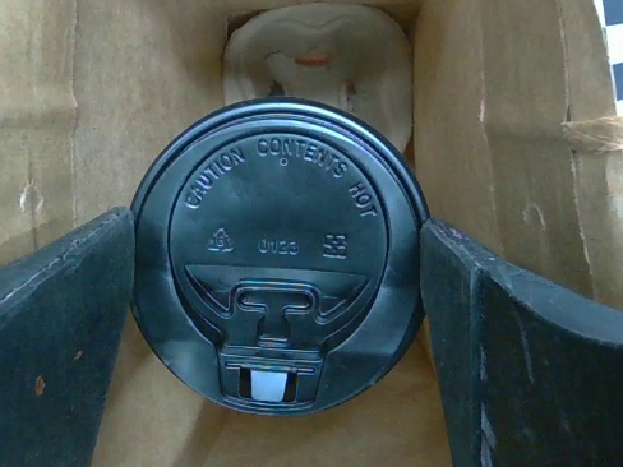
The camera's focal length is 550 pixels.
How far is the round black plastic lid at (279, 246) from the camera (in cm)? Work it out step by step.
Actual size ~ 8.1 cm
Edges: (278, 98), (282, 412)
Size in pixels = sqrt((282 - 278)**2 + (412 - 98)**2) = 314 px
Distance from the camera = focal length * actual size / size in pixels = 550 * 8.1 / 314 = 14.2 cm
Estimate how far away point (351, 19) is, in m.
0.288
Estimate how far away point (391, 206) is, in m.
0.141
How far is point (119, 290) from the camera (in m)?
0.132
